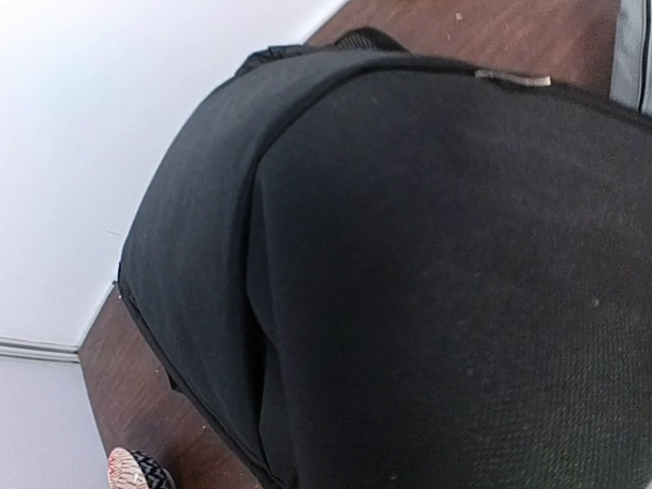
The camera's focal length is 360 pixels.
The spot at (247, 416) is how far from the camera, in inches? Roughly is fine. 5 inches
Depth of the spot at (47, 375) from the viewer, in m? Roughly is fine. 0.52 metres
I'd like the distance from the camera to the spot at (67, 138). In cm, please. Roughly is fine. 36 centimetres
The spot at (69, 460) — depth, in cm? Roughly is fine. 43 centimetres
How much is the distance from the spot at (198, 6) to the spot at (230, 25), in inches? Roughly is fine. 2 inches
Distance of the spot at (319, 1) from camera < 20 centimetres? No
